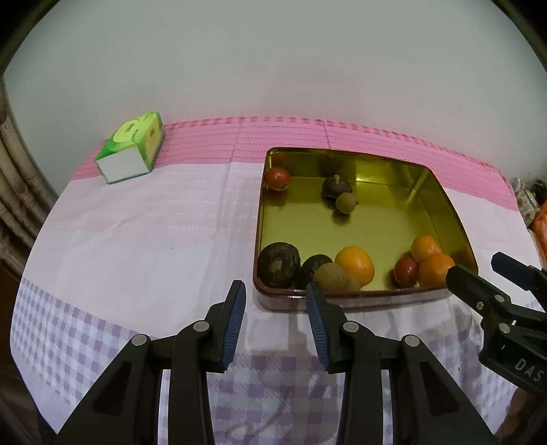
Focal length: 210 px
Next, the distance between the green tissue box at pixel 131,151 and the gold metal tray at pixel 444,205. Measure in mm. Approximately 454 millimeters
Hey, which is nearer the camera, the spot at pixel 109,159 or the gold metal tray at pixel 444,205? The gold metal tray at pixel 444,205
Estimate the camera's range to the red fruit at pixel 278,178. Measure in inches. Approximately 9.6 inches
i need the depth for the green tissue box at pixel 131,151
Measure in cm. Approximately 25.3 centimeters
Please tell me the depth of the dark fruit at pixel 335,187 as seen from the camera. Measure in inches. Approximately 9.5 inches
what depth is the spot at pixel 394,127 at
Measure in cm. Approximately 36.2 centimeters
